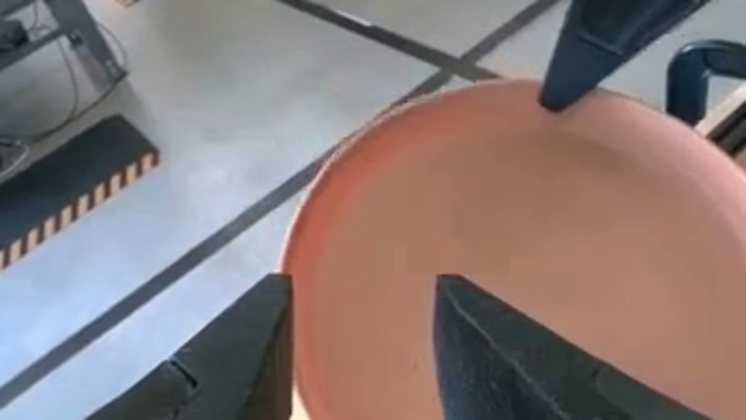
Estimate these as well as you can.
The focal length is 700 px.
How far do I shift left or right to line up with the plate seen at (560,288)? 0.088 m right
how much further forward from the fingertips to the plate seen at (560,288) 0.145 m
